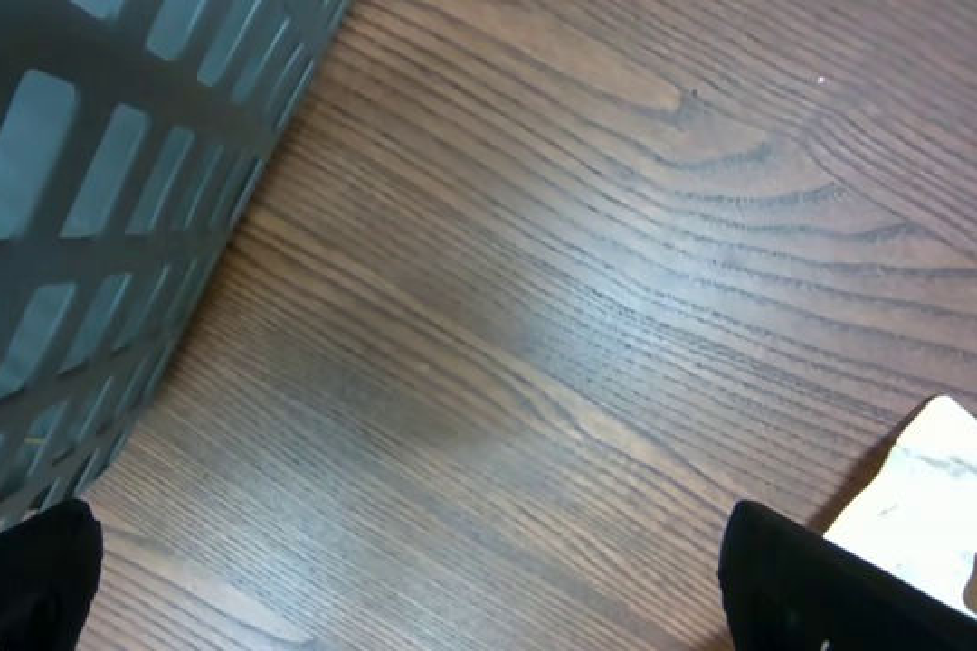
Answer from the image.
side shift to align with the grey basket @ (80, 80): 0.049 m to the left
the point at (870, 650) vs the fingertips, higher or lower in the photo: Lower
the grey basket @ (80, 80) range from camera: 0.089 m
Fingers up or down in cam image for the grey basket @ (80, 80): Up
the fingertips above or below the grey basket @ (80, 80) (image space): Below
